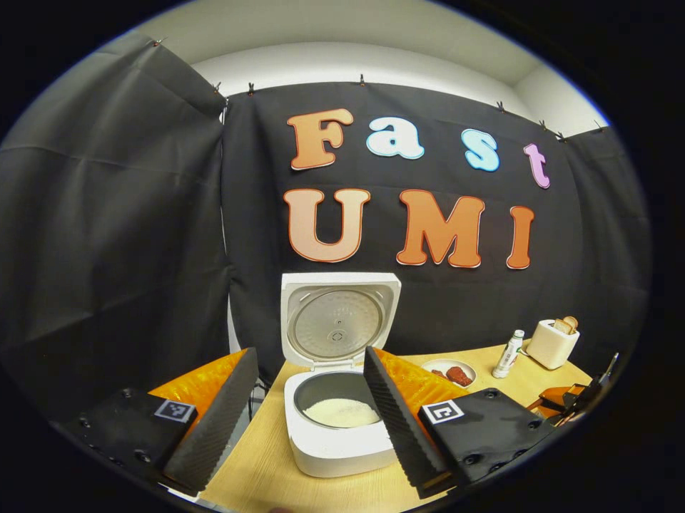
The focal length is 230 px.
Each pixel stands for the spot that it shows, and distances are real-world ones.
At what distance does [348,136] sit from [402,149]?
22.8cm

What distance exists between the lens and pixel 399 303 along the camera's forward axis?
0.85 m

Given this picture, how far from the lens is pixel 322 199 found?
0.86 meters

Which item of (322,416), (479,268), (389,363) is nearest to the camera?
(389,363)

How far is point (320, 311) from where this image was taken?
0.44m

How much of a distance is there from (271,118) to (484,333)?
146.7cm

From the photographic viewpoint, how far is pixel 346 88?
0.83 m

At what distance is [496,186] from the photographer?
2.557 ft

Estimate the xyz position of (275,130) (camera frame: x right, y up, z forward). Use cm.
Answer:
(-27.9, 65.6, 86.1)

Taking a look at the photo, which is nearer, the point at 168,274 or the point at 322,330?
the point at 322,330

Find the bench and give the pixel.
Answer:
(282, 477)

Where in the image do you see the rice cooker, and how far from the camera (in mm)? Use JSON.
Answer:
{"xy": [339, 392], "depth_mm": 470}

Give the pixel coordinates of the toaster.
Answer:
[553, 342]

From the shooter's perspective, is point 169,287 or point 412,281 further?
point 412,281

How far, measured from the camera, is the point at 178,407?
0.05 m

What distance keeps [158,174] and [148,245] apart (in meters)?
0.25

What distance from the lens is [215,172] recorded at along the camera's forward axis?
32.25 inches

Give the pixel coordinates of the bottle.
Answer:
(508, 354)

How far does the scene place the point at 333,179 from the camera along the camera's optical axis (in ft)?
2.79

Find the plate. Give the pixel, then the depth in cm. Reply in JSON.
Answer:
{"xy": [452, 372], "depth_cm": 63.1}

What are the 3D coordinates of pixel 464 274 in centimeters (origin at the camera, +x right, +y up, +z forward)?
(48.7, -7.8, 81.5)

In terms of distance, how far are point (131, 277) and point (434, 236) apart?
0.99m
